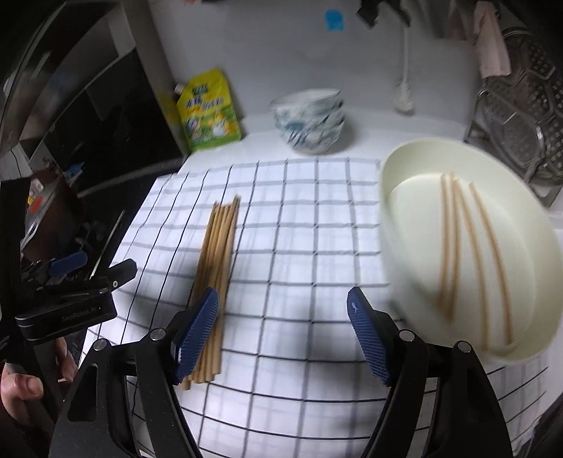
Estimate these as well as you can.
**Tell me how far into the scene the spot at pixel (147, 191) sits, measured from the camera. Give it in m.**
0.392 m

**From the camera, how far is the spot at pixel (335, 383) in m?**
0.158 m

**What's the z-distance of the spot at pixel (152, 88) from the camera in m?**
0.280 m

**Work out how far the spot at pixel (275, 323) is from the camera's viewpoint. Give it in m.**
0.202 m

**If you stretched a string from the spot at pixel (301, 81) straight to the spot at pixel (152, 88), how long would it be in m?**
0.292 m

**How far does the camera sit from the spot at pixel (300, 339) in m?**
0.189 m

